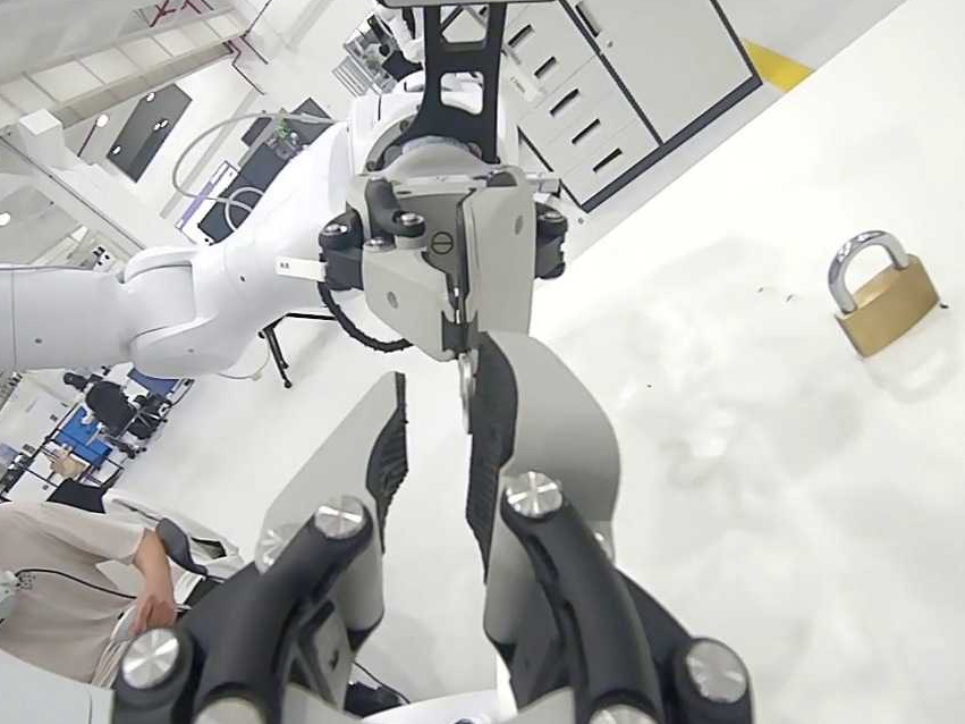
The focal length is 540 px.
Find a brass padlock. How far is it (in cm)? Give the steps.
Pixel: (896, 299)
Edges: (838, 313), (917, 260)
Span in the image = √((917 − 838)² + (313 − 260)²) = 95 px
Actual span ≈ 4.3 cm
Depth = focal length × actual span ÷ span in the image = 540 × 4.3 ÷ 95 = 24.4 cm
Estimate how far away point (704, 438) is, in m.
0.320
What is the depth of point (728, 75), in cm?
181.8
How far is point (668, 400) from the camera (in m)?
0.361
